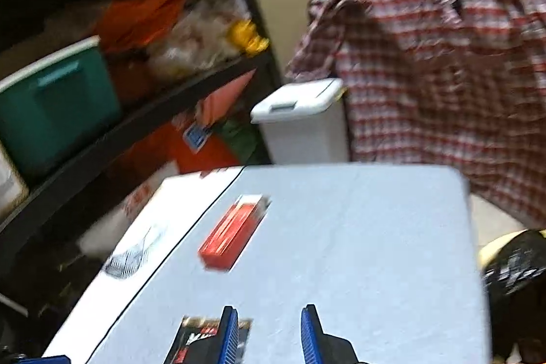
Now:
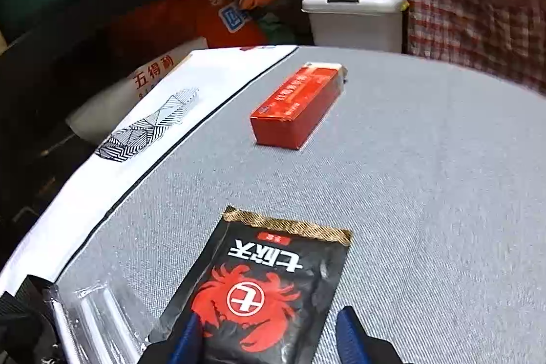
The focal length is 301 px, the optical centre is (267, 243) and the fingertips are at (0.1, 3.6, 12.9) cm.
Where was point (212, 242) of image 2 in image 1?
[178, 337]
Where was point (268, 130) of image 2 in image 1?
[209, 259]
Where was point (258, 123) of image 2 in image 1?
[202, 255]
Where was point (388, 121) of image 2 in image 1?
[292, 239]
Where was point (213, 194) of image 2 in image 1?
[178, 305]
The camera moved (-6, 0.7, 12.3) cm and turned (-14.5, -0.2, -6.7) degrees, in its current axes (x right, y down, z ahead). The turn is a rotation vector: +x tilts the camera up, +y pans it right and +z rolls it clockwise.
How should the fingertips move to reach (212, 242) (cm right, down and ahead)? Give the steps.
Same point in image 1: (178, 337)
Lens distortion: too large to triangulate
Depth ~ 16.3 cm
Right of the camera = (x - centre x) * depth / focal length = (212 - 267) * 16.3 / 301 = -3.0 cm
Down from the camera = (y - centre y) * depth / focal length = (242 - 243) * 16.3 / 301 = -0.1 cm
From the fingertips = (right, down, depth) - fingertips = (-3.0, -0.1, 16.3) - (0.1, 3.6, 12.9) = (-3.1, -3.7, 3.4) cm
Between the fingers? no
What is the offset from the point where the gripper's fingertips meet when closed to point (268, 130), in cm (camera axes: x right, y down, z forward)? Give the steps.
Same point in image 1: (209, 259)
Lens distortion: small
With the camera's turn undone = (209, 259) rotated by (14.5, 0.2, 6.7) degrees = (212, 175)
Disparity in x = 212 - 268 = -56 px
Pixels from centre = 212 - 267 = -55 px
Depth = (focal length * move right - pixels from centre * move ahead) / disparity = (301 * (-6) - (-55) * 12.3) / (-56) = (-1806 - (-676.5)) / (-56) = -1129.5 / (-56) = 20.2 cm
Right of the camera ~ 0.1 cm
Down from the camera ~ -7.9 cm
From the fingertips = (right, down, depth) - fingertips = (0.1, -7.9, 20.2) - (0.1, 3.6, 12.9) = (0.0, -11.5, 7.3) cm
Between the fingers? no
